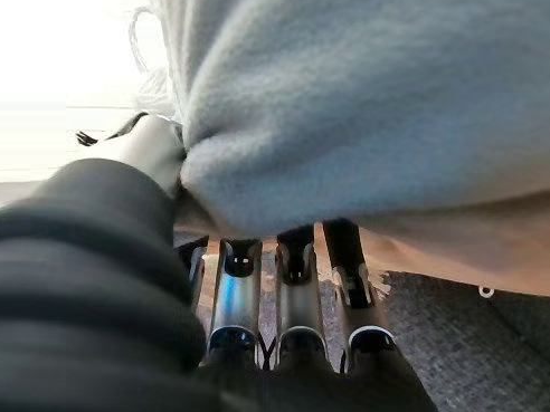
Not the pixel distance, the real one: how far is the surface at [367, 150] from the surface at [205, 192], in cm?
Around 3.8 cm
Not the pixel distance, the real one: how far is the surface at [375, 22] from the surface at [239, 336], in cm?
Around 7.5 cm
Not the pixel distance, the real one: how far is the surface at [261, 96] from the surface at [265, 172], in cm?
Around 1.6 cm
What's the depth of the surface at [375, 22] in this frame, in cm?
Around 6.3 cm
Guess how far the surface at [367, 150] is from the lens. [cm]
Around 7.1 cm
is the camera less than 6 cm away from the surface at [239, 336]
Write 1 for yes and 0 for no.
0
